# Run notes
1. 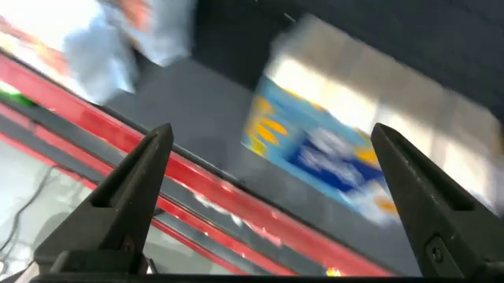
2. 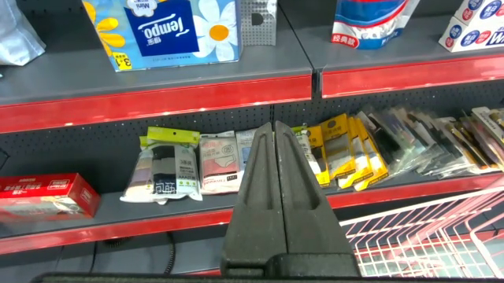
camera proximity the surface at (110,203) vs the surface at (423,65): The surface at (423,65)
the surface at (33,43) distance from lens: 435 mm
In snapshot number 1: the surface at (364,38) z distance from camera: 420 mm
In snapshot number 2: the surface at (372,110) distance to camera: 884 mm
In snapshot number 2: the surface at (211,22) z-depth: 378 mm
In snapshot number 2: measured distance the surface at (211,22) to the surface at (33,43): 320 mm
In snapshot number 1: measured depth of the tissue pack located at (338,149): 243 mm
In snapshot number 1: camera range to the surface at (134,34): 320 mm
